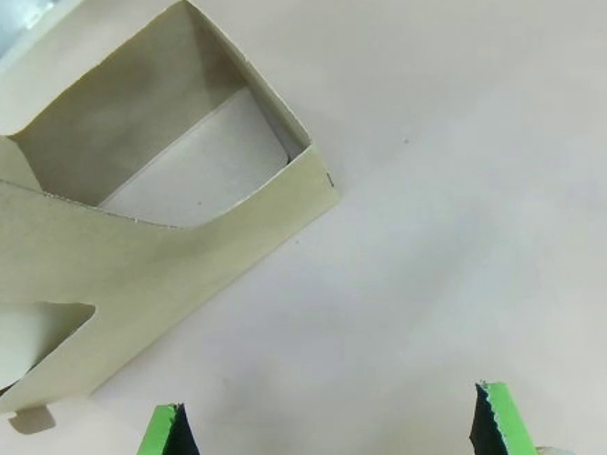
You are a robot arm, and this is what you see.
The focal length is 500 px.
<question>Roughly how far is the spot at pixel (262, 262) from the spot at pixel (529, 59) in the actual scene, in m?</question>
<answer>about 0.178 meters</answer>
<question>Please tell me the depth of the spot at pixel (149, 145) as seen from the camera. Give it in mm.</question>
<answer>about 254 millimeters</answer>
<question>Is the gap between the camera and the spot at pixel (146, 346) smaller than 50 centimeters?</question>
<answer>yes</answer>
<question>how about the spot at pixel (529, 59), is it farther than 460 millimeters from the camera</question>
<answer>no</answer>
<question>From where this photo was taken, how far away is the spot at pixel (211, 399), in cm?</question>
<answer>about 24.3 centimeters</answer>
